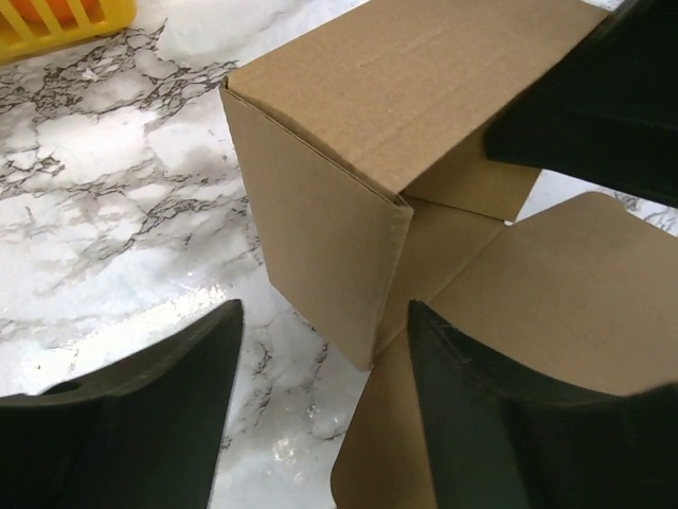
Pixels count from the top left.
In a horizontally flipped print of this photo, which half, right or left, should you tell a friend to check for the part of the yellow basket at (24, 37)?
right
If we cropped this photo down to only its left half, would the part of the yellow basket at (24, 37) still be in it?
yes
